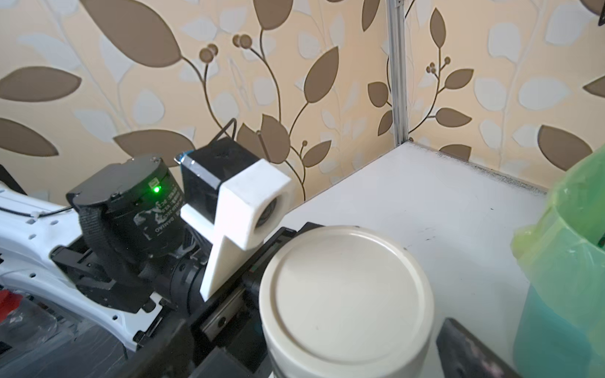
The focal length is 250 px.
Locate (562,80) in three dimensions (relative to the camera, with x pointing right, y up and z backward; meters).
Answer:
(0.491, 0.190, -0.450)

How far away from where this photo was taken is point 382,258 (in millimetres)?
128

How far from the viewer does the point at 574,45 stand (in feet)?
1.371

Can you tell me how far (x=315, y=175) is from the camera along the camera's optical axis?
2.589 ft

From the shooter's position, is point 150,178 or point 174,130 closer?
point 150,178

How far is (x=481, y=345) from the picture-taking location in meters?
0.072

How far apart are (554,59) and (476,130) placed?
0.679ft

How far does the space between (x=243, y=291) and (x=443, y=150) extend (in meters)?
0.774

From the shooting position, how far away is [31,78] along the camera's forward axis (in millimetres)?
451

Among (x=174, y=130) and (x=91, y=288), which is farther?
(x=174, y=130)

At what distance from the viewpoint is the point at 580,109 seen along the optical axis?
17.53 inches

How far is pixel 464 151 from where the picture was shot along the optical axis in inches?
27.20

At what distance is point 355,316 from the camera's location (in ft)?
0.351

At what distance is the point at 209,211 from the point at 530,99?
2.219ft

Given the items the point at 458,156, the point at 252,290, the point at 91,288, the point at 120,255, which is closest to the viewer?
the point at 252,290

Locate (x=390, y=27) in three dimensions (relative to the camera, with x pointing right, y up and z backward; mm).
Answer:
(253, 429, -706)

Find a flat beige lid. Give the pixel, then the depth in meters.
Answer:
(345, 298), 0.114 meters

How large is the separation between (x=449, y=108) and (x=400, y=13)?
0.280m
